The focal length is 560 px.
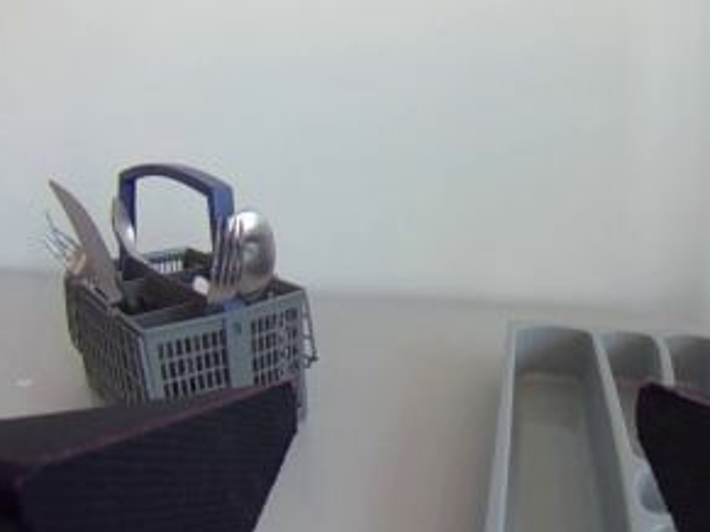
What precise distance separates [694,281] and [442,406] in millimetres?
512

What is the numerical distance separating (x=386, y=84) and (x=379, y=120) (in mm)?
53

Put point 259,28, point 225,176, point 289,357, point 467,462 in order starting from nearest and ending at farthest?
point 467,462, point 289,357, point 259,28, point 225,176

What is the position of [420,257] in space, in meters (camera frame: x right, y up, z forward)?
(0.096, 0.012, 0.809)

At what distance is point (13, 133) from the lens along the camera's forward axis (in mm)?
889

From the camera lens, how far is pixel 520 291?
79.5cm

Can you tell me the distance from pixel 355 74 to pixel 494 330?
0.404 m

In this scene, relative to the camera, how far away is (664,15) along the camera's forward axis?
651 mm

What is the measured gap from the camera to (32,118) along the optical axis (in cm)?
87.3

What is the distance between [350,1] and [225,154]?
29.2 centimetres

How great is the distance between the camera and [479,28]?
2.330 feet

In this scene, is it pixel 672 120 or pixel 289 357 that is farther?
pixel 672 120

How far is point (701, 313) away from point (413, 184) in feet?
1.638

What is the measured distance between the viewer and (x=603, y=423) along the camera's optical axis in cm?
37.5

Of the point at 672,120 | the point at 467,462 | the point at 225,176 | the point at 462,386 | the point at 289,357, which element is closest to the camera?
the point at 467,462

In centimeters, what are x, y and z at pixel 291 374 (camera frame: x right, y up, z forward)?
(-5.4, -8.8, 44.8)

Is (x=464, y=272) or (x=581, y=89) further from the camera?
(x=464, y=272)

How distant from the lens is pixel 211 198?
0.391 m

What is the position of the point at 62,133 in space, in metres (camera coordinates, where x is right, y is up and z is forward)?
(-0.529, 0.224, 0.868)

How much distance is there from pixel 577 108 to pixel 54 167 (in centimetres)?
87.4

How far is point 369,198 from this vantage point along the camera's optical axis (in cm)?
80.0

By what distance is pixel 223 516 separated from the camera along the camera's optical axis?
80 mm

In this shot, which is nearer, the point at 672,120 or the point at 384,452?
the point at 384,452
